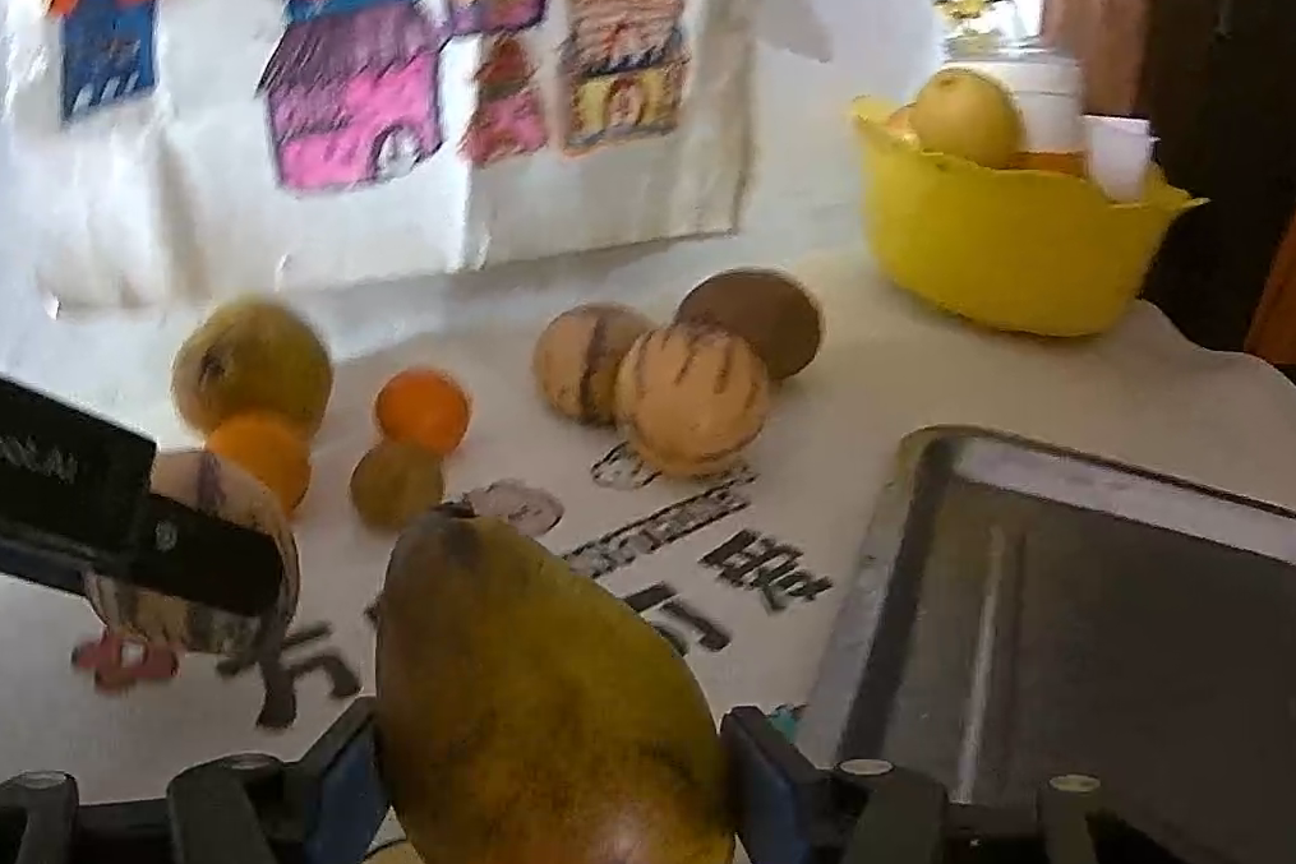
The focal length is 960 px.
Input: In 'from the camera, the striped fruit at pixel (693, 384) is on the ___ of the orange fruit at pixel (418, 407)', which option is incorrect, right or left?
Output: left
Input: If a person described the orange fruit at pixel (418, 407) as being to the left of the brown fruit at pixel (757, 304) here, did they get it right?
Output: yes
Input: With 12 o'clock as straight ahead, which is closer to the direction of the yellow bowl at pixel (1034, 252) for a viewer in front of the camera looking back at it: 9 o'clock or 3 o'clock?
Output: 9 o'clock
